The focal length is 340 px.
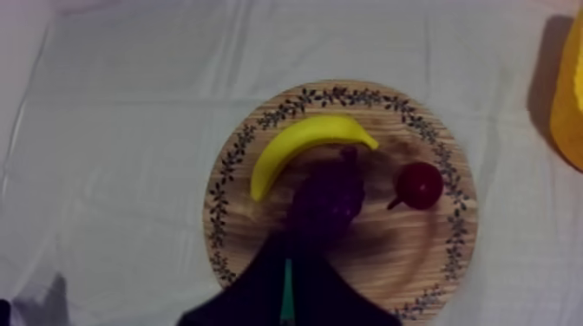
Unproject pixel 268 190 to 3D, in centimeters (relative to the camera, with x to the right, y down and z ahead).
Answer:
(-3.5, 2.9, 37.3)

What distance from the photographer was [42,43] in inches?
21.72

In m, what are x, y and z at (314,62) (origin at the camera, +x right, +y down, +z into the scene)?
(0.017, -0.125, 0.405)

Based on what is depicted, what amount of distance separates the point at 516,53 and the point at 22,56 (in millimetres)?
896

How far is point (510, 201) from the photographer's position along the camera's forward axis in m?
0.327

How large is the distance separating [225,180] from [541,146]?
0.385 m

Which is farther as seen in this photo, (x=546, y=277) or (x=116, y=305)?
(x=116, y=305)

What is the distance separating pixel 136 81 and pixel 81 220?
230 mm

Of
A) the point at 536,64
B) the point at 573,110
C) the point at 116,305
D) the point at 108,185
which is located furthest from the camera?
the point at 108,185

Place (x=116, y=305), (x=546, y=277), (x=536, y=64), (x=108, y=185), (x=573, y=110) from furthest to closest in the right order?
1. (x=108, y=185)
2. (x=116, y=305)
3. (x=536, y=64)
4. (x=546, y=277)
5. (x=573, y=110)

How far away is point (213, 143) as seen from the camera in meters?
0.412

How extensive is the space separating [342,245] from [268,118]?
0.553 ft

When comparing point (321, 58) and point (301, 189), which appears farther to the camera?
point (321, 58)

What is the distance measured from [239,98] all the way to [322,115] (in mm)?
121

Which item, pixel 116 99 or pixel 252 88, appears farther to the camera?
pixel 116 99

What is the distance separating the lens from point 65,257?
42.7 centimetres

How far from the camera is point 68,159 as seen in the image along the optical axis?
46.2cm

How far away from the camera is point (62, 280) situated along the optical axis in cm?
42.1

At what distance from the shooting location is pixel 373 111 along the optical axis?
0.370 metres

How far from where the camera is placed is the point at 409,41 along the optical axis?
1.269ft

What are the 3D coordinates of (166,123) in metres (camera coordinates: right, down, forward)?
(-0.183, -0.055, 0.432)

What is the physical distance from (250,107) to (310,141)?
4.01 inches

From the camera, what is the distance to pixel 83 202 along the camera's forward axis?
43.9 centimetres
